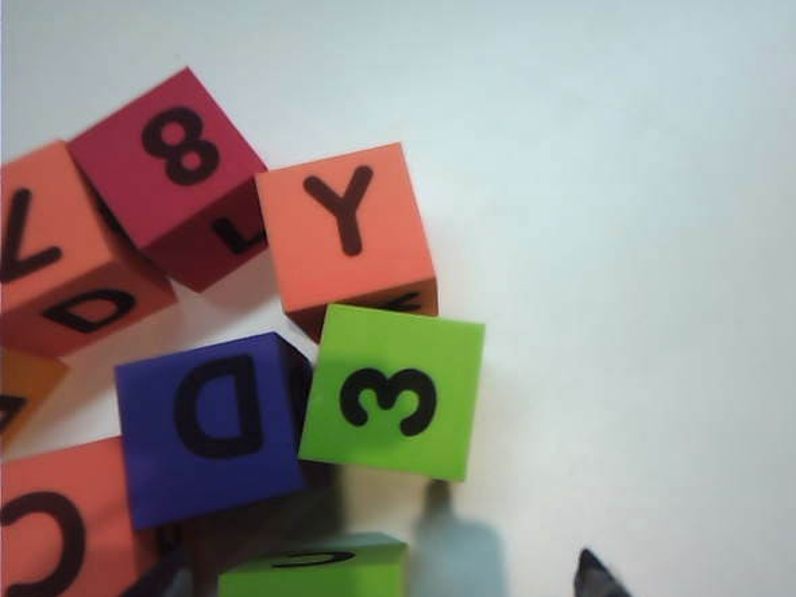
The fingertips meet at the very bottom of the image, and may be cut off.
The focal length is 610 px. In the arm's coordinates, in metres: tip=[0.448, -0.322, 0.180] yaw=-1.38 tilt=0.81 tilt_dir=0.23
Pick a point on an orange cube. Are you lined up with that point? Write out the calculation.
Orange cube: at (346, 235)
Where the gripper would land if lowered vertically: (430, 540)
Gap right in the image ≈ -0.027 m
Gap up in the image ≈ 0.096 m
Image right, in the arm's axes = (cos(yaw), sin(yaw)) = (cos(-1.38), sin(-1.38)) = (0.190, -0.982)
Image up, in the arm's axes = (-sin(yaw), cos(yaw)) = (0.982, 0.190)
Move = gap right · image right + gap up · image up = -0.027 · (0.190, -0.982) + 0.096 · (0.982, 0.190) = (0.089, 0.045) m
New position = tip + move = (0.448, -0.322) + (0.089, 0.045) = (0.537, -0.277) m
Length of the move = √(0.089² + 0.045²) = 0.100 m
Lined up (within 0.02 m)? 0.100 ≥ 0.02, so no
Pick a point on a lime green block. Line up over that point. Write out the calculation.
Lime green block: at (397, 374)
Where the gripper would land if lowered vertically: (430, 540)
Gap right in the image ≈ -0.009 m
Gap up in the image ≈ 0.050 m
Image right, in the arm's axes = (cos(yaw), sin(yaw)) = (cos(-1.38), sin(-1.38)) = (0.190, -0.982)
Image up, in the arm's axes = (-sin(yaw), cos(yaw)) = (0.982, 0.190)
Move = gap right · image right + gap up · image up = -0.009 · (0.190, -0.982) + 0.050 · (0.982, 0.190) = (0.047, 0.018) m
New position = tip + move = (0.448, -0.322) + (0.047, 0.018) = (0.495, -0.304) m
Length of the move = √(0.047² + 0.018²) = 0.050 m
Lined up already (within 0.02 m)? 0.050 ≥ 0.02, so no
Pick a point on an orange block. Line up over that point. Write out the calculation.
Orange block: at (76, 284)
Where the gripper would land if lowered vertically: (430, 540)
Gap right in the image ≈ -0.117 m
Gap up in the image ≈ 0.080 m
Image right, in the arm's axes = (cos(yaw), sin(yaw)) = (cos(-1.38), sin(-1.38)) = (0.190, -0.982)
Image up, in the arm's axes = (-sin(yaw), cos(yaw)) = (0.982, 0.190)
Move = gap right · image right + gap up · image up = -0.117 · (0.190, -0.982) + 0.080 · (0.982, 0.190) = (0.056, 0.130) m
New position = tip + move = (0.448, -0.322) + (0.056, 0.130) = (0.504, -0.192) m
Length of the move = √(0.056² + 0.130²) = 0.142 m
Lined up already (within 0.02 m)? 0.142 ≥ 0.02, so no
